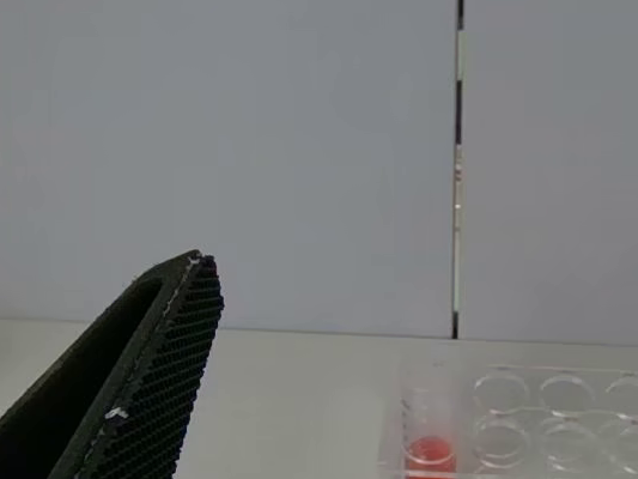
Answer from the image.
the spot at (x=506, y=134) depth - 458 millimetres
range to the spot at (x=570, y=447) - 437 millimetres
range the spot at (x=506, y=134) to the spot at (x=230, y=77) - 164 millimetres
the spot at (x=230, y=77) z-depth - 475 millimetres
the spot at (x=53, y=23) distance to camera - 478 millimetres
estimated depth of the spot at (x=378, y=34) - 440 millimetres
